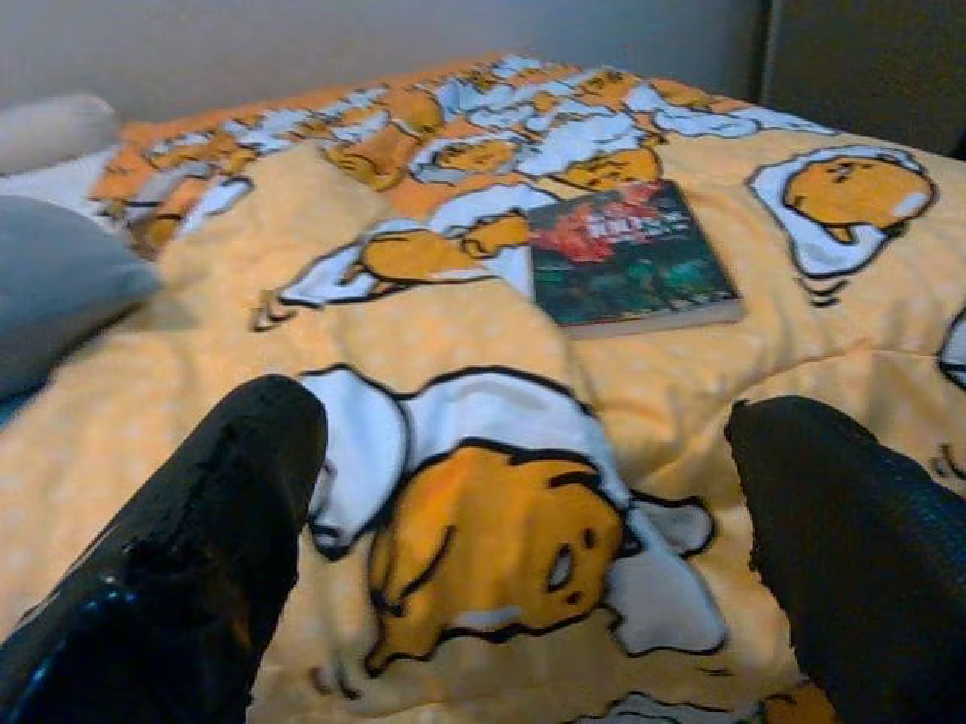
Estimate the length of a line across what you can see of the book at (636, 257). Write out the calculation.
True size: about 13.7 cm
Endpoints: (533, 271), (711, 248)
Apparent size = sqrt((711 - 533)^2 + (271 - 248)^2) = 179 px
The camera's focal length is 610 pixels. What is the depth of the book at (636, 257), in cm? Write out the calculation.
Depth = focal length * true size / apparent size = 610 * 13.7 / 179 = 46.7 cm
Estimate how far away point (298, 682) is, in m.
0.310
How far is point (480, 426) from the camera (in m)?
0.335
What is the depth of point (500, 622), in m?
0.319
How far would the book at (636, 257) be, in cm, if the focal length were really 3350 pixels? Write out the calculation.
Depth = focal length * true size / apparent size = 3350 * 13.7 / 179 = 256.4 cm
